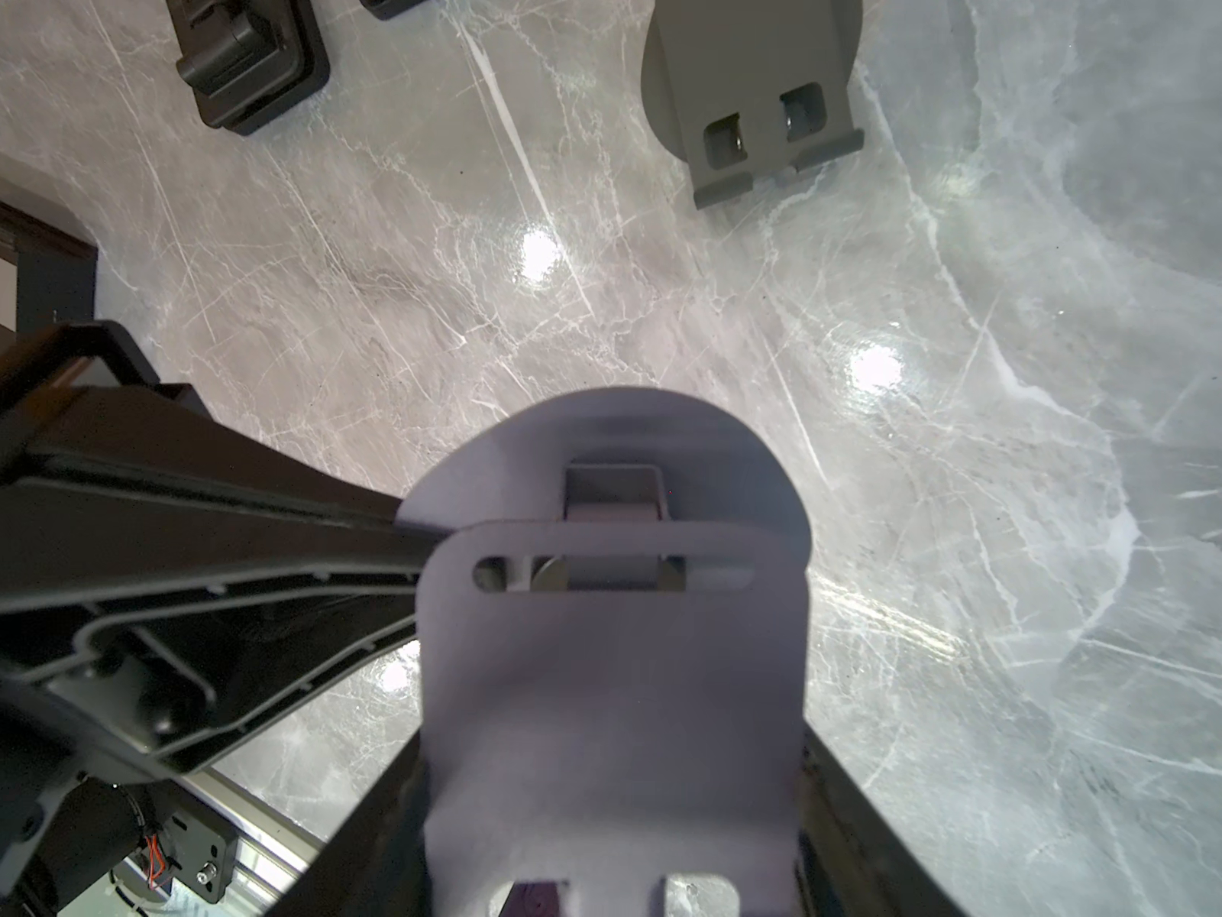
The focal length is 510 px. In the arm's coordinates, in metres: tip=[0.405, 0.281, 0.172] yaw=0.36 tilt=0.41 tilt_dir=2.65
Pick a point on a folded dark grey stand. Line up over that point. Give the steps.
Folded dark grey stand: at (756, 79)
Spot straight below the gripper: (619, 741)
Offset right in the image: about 0.013 m
Offset up in the image: about 0.161 m
Image right, in the arm's axes = (cos(yaw), sin(yaw)) = (cos(0.36), sin(0.36)) = (0.936, 0.352)
Image up, in the arm's axes = (-sin(yaw), cos(yaw)) = (-0.352, 0.936)
Move = offset right * image right + offset up * image up = 0.013 * (0.936, 0.352) + 0.161 * (-0.352, 0.936) = (-0.045, 0.155) m
New position = tip + move = (0.405, 0.281) + (-0.045, 0.155) = (0.360, 0.436) m
Length of the move = sqrt((-0.045)^2 + 0.155^2) = 0.161 m
Lined up before moving (within 0.02 m)? 0.161 >= 0.02, so no
